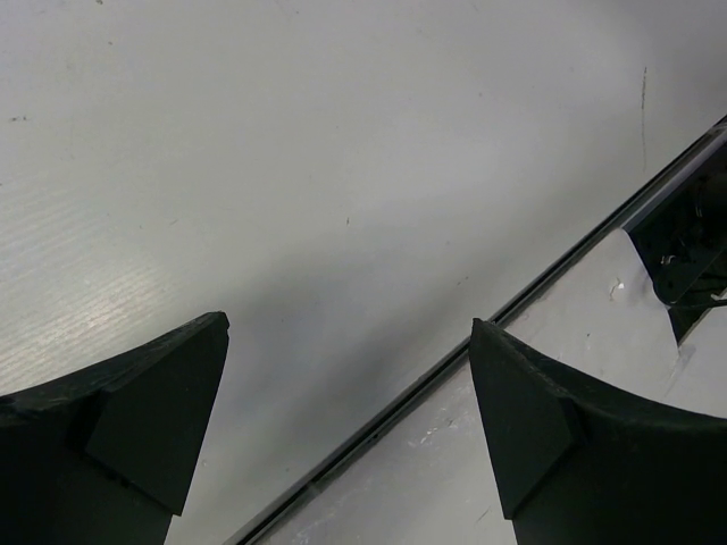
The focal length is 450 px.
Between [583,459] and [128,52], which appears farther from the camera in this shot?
[128,52]

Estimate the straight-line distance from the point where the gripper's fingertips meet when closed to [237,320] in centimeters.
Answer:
11.6

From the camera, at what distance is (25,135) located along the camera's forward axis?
0.216 m

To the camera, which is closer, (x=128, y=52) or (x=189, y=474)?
(x=189, y=474)

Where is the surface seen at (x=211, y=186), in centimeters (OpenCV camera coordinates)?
(-8.4, -5.0, 24.8)

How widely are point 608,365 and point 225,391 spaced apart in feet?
0.936

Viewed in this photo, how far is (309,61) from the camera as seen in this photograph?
27.6 cm

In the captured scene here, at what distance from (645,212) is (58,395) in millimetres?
422

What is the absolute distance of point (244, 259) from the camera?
251mm

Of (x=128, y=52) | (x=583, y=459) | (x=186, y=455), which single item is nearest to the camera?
(x=583, y=459)

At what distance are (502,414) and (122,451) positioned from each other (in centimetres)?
8.6

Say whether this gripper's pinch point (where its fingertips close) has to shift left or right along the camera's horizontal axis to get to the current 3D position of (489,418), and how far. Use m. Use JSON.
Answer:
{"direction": "right", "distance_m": 0.041}

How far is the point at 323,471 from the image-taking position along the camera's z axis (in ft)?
0.846

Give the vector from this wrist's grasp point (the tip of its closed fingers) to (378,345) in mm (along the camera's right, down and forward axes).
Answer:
(16, 26, 128)

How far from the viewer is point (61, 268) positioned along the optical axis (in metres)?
0.217

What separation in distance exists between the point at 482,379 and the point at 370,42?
24.9cm

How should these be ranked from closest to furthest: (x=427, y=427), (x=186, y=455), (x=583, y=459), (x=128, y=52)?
1. (x=583, y=459)
2. (x=186, y=455)
3. (x=128, y=52)
4. (x=427, y=427)

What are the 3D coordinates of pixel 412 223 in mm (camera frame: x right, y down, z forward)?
(32, -35, 294)

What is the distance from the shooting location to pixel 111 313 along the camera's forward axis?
0.734ft

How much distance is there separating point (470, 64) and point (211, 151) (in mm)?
199

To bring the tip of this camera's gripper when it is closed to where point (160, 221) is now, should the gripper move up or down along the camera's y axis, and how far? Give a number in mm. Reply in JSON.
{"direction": "up", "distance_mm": 46}

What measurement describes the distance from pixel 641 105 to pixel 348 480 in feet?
1.303

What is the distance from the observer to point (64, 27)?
0.744ft

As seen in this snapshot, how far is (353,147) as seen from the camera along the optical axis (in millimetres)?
283

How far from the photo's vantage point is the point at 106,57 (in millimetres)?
233

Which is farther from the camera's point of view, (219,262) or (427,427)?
(427,427)

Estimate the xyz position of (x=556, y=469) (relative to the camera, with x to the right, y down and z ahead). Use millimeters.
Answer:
(35, 35, 81)
